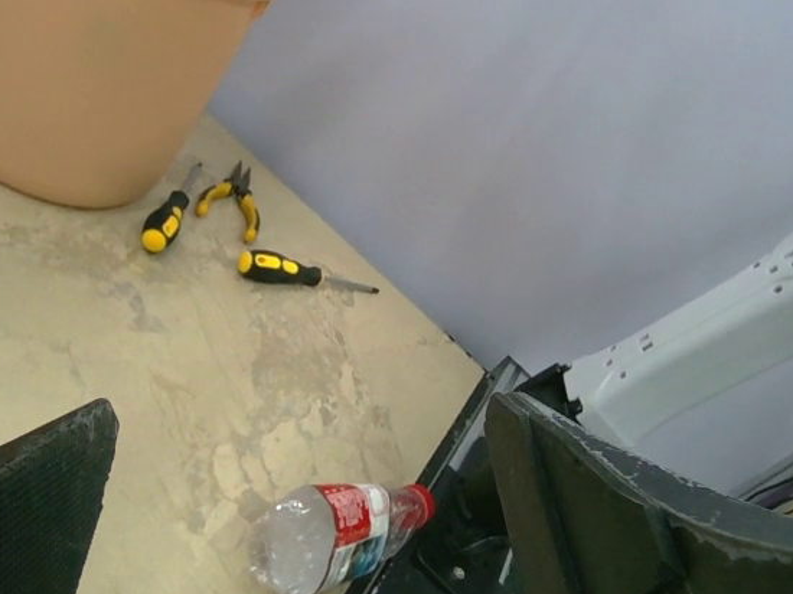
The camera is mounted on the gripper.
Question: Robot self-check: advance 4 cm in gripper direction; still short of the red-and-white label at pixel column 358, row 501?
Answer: Yes.

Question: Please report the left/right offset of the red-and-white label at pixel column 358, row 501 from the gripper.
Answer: 1.8 cm right.

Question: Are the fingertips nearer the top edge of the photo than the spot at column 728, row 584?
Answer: Yes.

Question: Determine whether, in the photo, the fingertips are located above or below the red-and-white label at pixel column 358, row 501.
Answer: Above.

